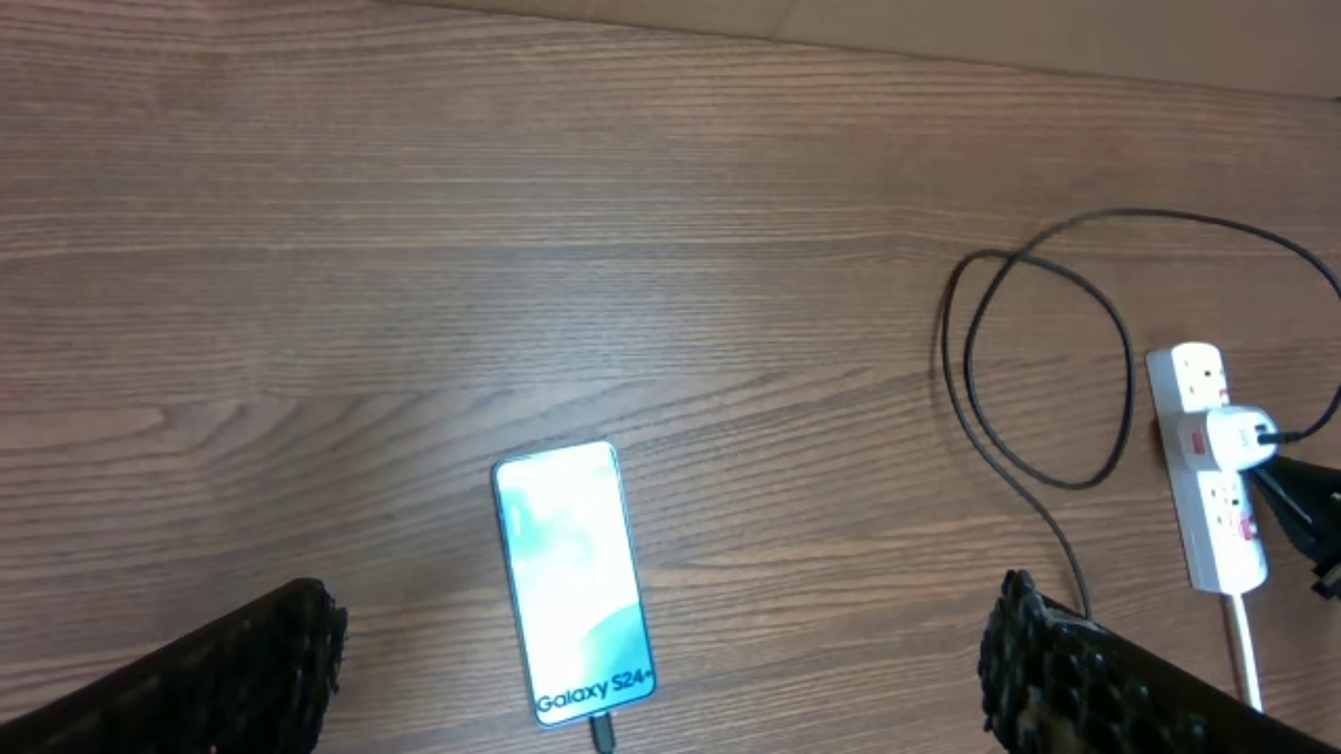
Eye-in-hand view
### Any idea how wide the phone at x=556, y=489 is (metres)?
0.072 metres

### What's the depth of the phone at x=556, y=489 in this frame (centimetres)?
41.5 centimetres

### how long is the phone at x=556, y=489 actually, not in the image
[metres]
0.158 metres

